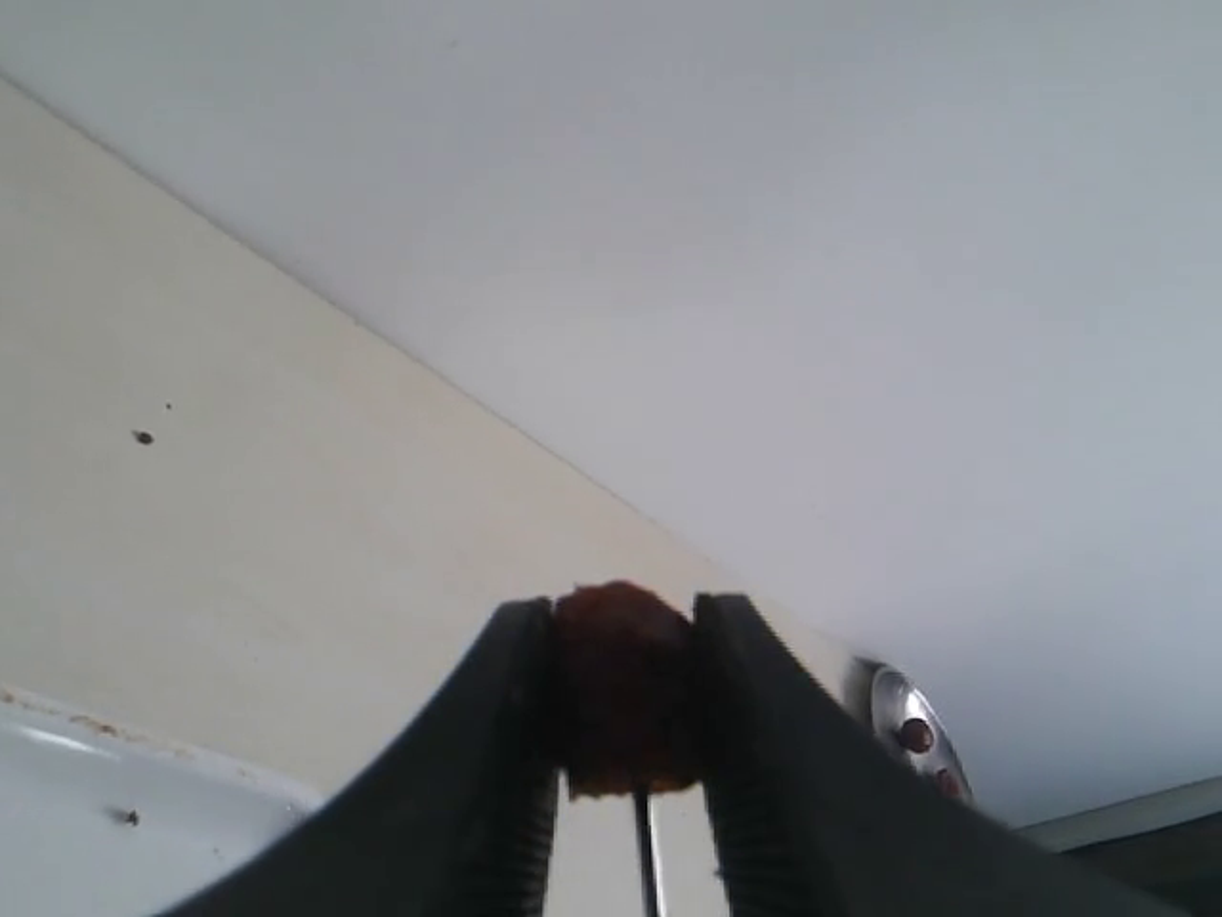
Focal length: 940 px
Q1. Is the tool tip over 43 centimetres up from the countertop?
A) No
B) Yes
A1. A

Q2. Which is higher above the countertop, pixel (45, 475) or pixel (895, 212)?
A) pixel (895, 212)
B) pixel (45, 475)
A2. A

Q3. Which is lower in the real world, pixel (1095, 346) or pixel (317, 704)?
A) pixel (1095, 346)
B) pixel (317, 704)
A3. B

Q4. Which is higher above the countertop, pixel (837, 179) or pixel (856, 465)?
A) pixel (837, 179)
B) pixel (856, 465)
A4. A

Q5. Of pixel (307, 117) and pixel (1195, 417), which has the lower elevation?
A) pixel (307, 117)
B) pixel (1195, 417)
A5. A

